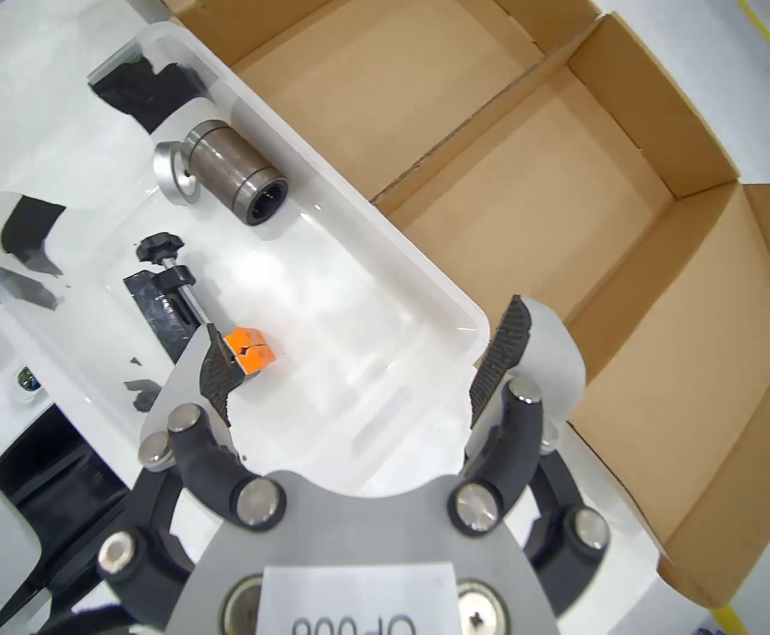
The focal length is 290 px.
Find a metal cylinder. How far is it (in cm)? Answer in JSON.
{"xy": [234, 171], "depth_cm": 21.4}
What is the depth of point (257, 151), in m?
0.229
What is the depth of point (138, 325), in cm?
25.3
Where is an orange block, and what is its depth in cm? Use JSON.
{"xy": [249, 351], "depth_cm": 20.7}
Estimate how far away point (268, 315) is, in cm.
26.1
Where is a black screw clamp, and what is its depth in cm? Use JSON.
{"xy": [165, 300], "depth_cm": 20.5}
